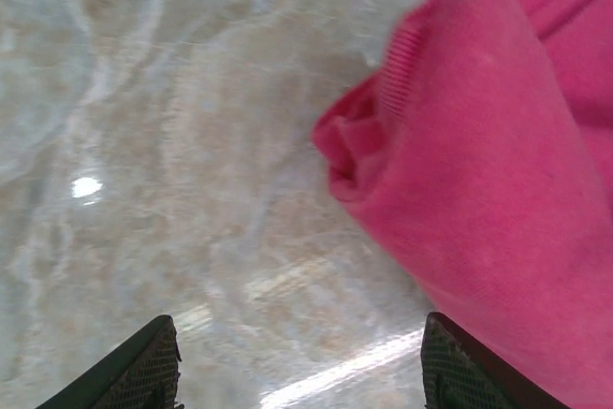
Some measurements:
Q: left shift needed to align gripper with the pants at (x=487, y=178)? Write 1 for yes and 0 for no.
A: 0
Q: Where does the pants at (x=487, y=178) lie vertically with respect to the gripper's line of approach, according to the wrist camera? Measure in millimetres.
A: 27 millimetres up.
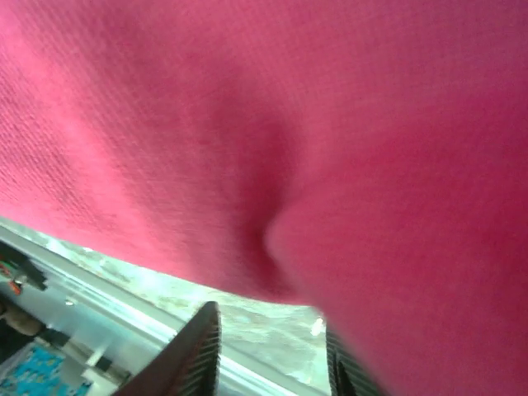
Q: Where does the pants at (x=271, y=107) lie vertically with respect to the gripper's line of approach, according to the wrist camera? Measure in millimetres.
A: 61 millimetres up.
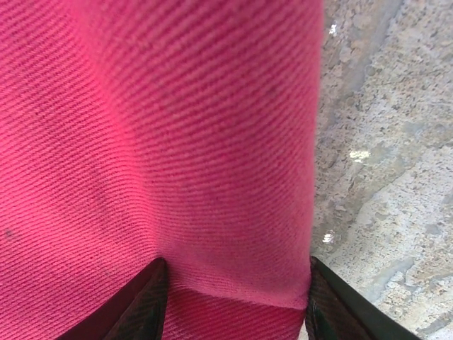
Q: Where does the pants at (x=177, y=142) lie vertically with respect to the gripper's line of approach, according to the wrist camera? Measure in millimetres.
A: 52 millimetres up.
